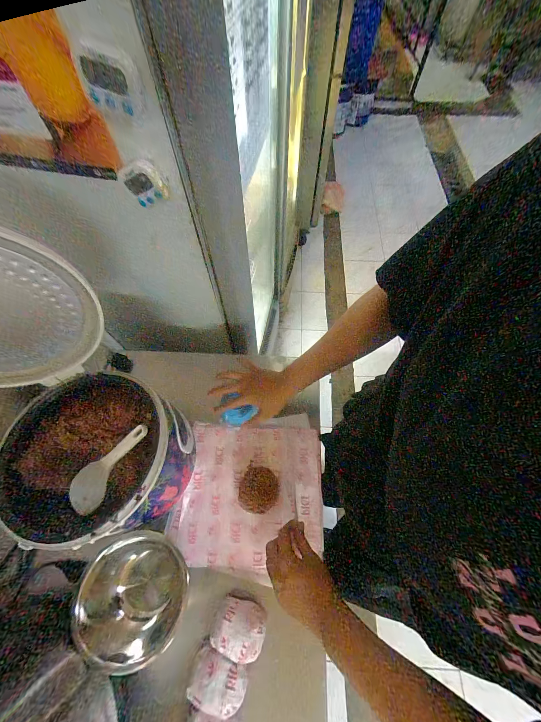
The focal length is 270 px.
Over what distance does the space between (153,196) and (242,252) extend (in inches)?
7.30

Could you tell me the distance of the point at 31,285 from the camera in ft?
1.142

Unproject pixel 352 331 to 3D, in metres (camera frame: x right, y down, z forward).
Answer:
(0.140, -0.051, 0.459)

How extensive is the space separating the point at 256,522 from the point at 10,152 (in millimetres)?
739

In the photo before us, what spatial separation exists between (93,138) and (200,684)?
795 mm

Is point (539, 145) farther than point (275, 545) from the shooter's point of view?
No

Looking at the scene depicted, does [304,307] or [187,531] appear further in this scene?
[304,307]

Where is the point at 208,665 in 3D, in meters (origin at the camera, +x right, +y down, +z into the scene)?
(-0.095, 0.467, 0.415)

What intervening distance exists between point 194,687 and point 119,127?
78.7 cm

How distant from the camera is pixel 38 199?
471mm

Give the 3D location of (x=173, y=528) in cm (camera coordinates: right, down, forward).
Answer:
(-18.9, 32.7, 52.9)

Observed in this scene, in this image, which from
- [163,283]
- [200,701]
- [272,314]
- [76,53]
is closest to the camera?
[76,53]

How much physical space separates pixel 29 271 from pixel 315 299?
1.884 metres

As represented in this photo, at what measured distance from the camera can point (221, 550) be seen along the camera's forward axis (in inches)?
20.22

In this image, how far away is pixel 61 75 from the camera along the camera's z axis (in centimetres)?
30.1

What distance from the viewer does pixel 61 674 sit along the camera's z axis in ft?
1.255

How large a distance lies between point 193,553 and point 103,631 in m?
0.155

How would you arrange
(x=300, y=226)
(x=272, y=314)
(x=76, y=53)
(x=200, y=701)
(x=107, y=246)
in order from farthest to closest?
(x=300, y=226)
(x=272, y=314)
(x=107, y=246)
(x=200, y=701)
(x=76, y=53)

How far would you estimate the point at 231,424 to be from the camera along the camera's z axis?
23.59 inches

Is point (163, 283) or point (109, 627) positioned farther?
point (163, 283)

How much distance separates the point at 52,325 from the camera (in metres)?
0.398

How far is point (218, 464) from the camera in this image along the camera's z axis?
0.581 meters

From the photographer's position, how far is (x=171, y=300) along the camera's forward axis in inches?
26.94
